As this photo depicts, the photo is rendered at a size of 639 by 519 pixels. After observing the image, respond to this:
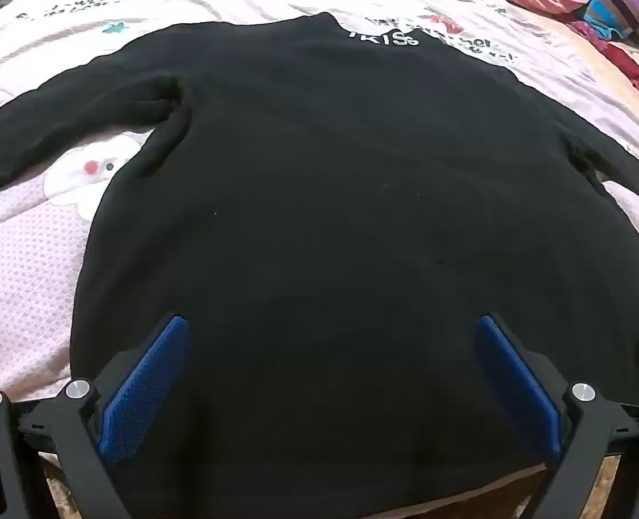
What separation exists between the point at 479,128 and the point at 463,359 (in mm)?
213

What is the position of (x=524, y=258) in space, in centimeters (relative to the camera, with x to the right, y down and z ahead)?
(13.2, 0.2, 19.9)

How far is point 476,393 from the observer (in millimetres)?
152

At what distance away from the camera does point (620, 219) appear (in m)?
0.23

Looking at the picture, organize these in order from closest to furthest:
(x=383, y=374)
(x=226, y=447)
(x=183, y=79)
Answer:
(x=226, y=447), (x=383, y=374), (x=183, y=79)

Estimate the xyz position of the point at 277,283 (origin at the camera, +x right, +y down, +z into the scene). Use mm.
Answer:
(-20, 11, 164)

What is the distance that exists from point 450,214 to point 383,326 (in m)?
0.09

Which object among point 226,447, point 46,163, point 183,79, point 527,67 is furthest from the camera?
point 527,67

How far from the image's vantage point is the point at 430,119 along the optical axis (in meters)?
0.26

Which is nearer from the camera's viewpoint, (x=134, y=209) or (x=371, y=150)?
(x=134, y=209)

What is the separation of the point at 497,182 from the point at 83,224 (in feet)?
0.93

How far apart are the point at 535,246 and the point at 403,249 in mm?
102

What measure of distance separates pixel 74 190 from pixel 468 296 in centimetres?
24.3

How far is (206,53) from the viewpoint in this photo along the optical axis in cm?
26.0

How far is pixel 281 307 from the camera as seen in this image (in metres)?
0.16

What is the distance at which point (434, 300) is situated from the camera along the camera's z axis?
0.17 meters

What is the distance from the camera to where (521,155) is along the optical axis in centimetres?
26.3

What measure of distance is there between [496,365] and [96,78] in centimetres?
33.3

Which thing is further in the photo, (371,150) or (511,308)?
(371,150)

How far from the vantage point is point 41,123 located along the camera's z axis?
19.3 centimetres

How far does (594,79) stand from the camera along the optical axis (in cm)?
49.1

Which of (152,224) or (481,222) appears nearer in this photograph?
(152,224)

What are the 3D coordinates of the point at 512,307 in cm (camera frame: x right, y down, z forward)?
(11.1, 3.0, 18.1)
